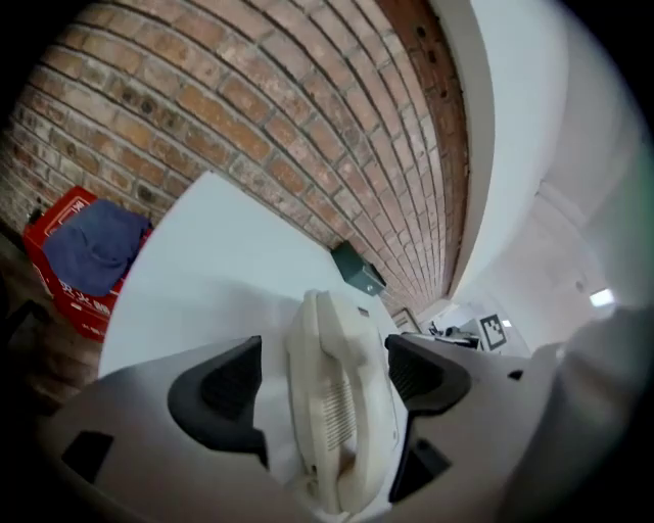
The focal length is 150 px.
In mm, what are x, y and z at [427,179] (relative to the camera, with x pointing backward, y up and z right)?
(-479, 314, 377)

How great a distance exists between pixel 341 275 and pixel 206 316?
415 mm

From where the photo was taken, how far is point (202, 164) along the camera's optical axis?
0.24 metres

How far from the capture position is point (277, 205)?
1.247 ft

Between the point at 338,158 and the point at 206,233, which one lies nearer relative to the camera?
the point at 206,233

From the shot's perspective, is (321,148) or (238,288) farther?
(321,148)

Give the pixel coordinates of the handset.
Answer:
[370, 393]

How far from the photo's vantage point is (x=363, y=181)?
41.4 centimetres

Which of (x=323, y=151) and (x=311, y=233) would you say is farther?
(x=311, y=233)

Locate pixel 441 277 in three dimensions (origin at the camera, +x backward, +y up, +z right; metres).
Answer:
(-1.434, -0.158, 1.231)

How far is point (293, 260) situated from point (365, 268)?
9.66 inches

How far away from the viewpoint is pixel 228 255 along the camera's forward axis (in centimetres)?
19.2

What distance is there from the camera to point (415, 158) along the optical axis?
1.327 feet

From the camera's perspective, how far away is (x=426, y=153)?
399 mm

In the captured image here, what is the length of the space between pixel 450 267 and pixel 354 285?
1.40 metres

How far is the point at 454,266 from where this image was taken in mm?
1354

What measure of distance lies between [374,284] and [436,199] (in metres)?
0.48

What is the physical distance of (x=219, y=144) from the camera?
0.23m
